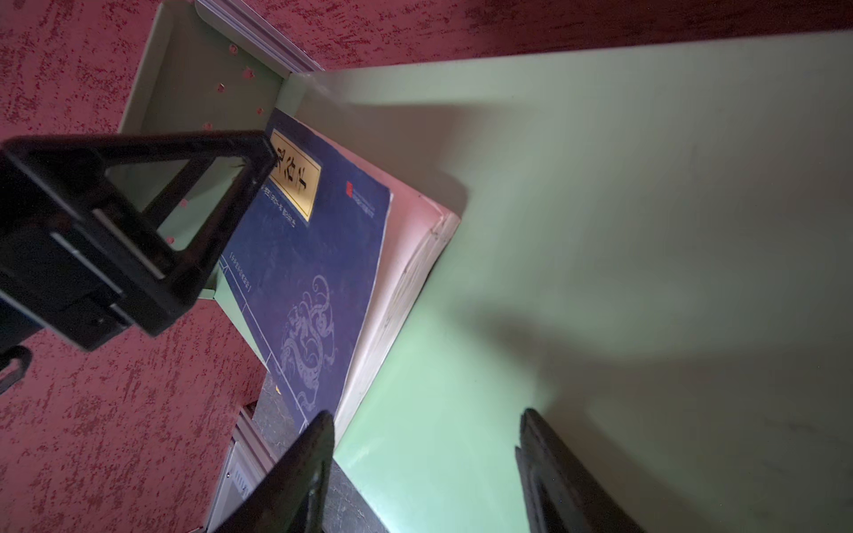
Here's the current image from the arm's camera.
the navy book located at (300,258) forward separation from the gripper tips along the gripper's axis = 3.5 in
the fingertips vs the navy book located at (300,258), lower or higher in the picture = lower
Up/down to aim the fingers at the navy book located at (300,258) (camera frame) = up
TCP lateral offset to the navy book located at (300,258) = 2.7 in left
